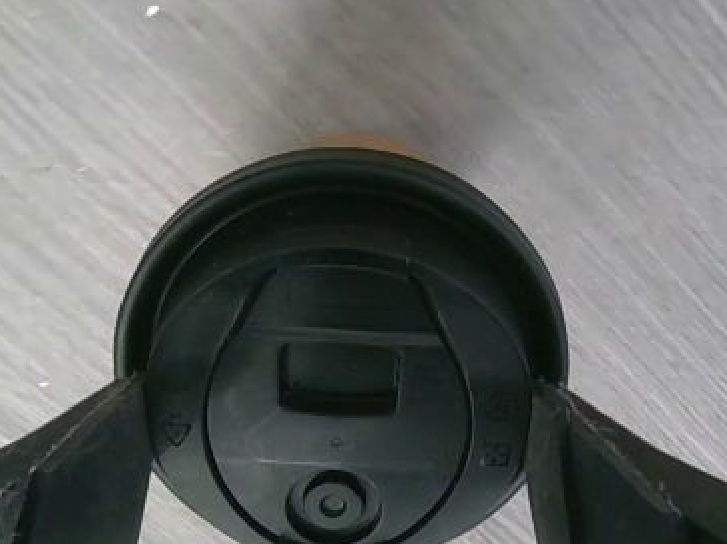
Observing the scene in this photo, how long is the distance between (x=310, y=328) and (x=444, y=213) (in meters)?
0.031

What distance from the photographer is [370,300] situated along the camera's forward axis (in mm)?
131

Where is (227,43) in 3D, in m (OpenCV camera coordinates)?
(-0.037, -0.063, 0.218)

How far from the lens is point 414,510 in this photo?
0.146 meters

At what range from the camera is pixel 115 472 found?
12.1 cm

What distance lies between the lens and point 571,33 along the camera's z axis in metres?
0.218

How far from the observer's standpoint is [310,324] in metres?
0.132

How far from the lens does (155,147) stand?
0.229 metres

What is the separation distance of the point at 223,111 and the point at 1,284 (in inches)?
3.55

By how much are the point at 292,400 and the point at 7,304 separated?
14.8 centimetres

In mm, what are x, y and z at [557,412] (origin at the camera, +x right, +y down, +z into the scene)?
(33, 24, 133)

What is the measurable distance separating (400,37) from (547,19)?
0.040 meters

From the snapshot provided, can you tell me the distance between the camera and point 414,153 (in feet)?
0.753

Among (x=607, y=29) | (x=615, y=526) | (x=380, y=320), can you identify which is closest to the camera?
(x=615, y=526)

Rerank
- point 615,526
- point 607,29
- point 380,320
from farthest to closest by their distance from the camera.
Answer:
point 607,29 > point 380,320 > point 615,526

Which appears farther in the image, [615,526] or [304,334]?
[304,334]

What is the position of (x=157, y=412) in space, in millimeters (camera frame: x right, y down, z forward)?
(-37, 25, 138)

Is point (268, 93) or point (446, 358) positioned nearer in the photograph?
point (446, 358)

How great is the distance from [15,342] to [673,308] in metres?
0.211

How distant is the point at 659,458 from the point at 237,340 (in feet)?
0.226

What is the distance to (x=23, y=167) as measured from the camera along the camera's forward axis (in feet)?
0.757

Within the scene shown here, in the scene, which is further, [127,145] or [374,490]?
[127,145]

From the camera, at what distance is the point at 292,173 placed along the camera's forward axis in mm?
137
